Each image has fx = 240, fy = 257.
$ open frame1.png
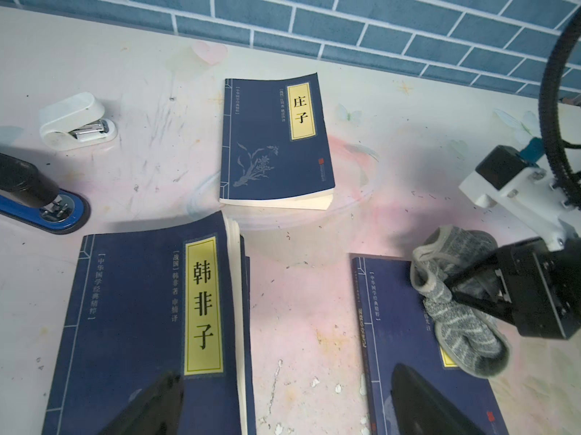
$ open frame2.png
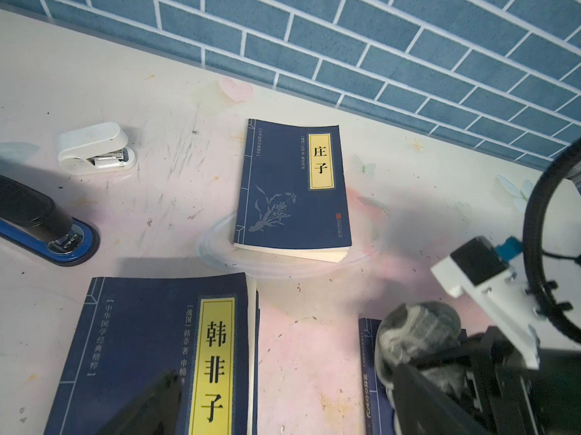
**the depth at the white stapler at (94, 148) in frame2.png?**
Around 24.0 cm.

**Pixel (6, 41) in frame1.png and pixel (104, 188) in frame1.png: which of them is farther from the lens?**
Pixel (6, 41) in frame1.png.

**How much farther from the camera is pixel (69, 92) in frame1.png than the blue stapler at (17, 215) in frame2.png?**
12.5 cm.

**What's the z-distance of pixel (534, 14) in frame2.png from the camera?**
Around 36.0 cm.

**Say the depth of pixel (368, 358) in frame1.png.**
Around 23.1 cm.

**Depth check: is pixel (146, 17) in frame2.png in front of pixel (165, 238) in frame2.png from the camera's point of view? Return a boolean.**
False

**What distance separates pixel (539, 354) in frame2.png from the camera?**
Around 16.5 cm.

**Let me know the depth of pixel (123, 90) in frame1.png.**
Around 31.5 cm.

